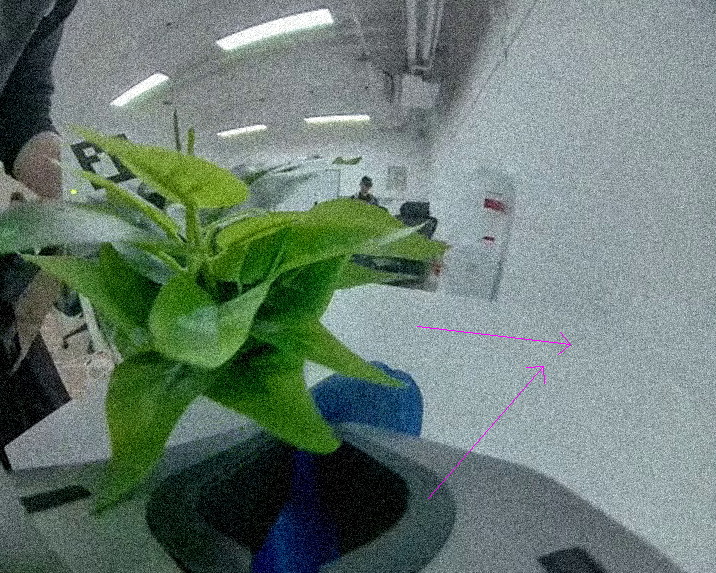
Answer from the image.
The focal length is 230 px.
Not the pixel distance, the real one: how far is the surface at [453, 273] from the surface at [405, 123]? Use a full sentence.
In the real scene, the surface at [453, 273] and the surface at [405, 123] are separated by 17.3 feet, point to point.
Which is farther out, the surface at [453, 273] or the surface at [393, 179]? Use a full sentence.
Given the surface at [453, 273] and the surface at [393, 179], the farther one from the lens is the surface at [393, 179].
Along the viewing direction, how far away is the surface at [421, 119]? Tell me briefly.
The surface at [421, 119] is at a depth of 15.8 feet.
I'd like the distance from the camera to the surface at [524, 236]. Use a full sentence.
From the lens, the surface at [524, 236] is about 3.9 feet away.
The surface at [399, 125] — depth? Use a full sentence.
The range from the camera to the surface at [399, 125] is 17.1 feet.
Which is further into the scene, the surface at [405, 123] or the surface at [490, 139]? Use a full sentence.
Of the surface at [405, 123] and the surface at [490, 139], the more remote from the camera is the surface at [405, 123].
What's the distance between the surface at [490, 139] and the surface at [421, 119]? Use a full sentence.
The vector from the surface at [490, 139] to the surface at [421, 119] has a length of 13.5 feet.
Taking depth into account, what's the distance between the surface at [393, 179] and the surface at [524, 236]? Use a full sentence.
The distance of the surface at [393, 179] from the surface at [524, 236] is about 17.2 feet.
